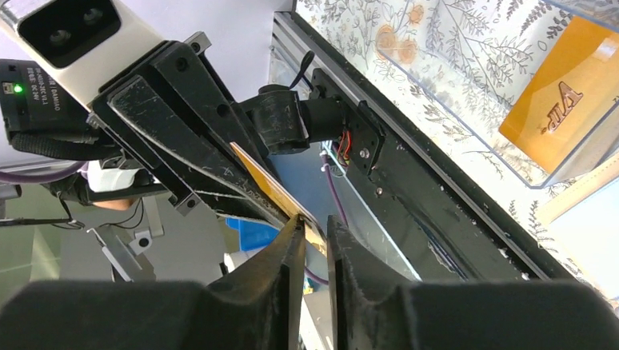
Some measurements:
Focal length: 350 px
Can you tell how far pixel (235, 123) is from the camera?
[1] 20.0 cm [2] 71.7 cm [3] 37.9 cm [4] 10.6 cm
1
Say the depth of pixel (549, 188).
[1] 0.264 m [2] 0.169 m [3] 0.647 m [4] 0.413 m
1
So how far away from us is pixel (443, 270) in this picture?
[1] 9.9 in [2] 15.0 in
2
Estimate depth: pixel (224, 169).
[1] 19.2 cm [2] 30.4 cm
1
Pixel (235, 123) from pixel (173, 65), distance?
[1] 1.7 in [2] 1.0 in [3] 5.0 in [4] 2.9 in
1
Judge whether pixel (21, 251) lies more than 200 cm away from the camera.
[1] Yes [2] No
1
